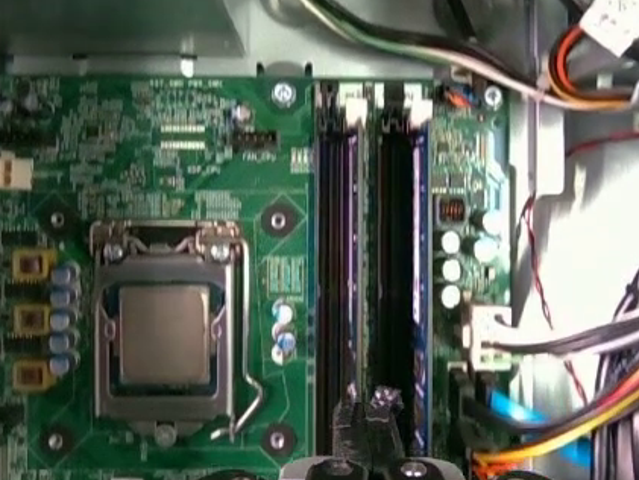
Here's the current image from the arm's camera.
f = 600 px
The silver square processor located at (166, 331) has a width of 3.0 centimetres.
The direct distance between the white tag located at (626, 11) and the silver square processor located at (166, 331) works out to 16.3 centimetres.
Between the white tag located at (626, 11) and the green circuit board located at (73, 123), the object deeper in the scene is the green circuit board.
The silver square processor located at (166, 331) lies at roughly 20.0 centimetres from the camera.
